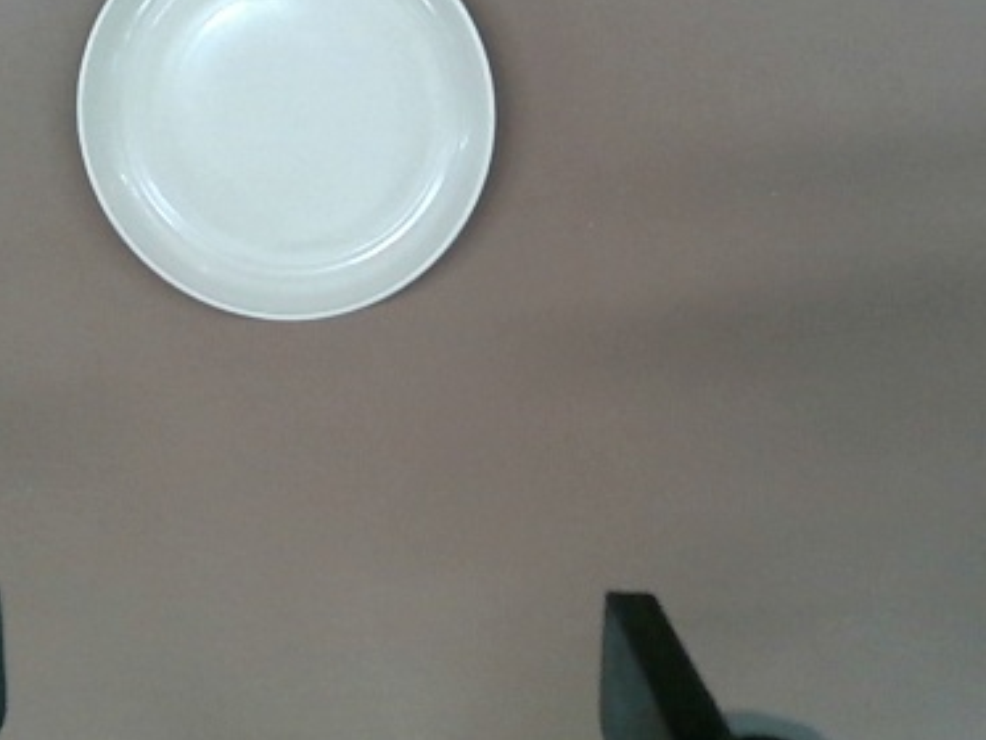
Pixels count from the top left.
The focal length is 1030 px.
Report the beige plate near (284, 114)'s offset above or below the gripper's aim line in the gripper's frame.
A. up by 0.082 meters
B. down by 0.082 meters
A.
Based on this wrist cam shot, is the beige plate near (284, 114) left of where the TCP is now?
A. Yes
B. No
A.
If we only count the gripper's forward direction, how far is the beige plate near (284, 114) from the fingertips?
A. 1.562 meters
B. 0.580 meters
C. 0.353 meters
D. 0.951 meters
C.
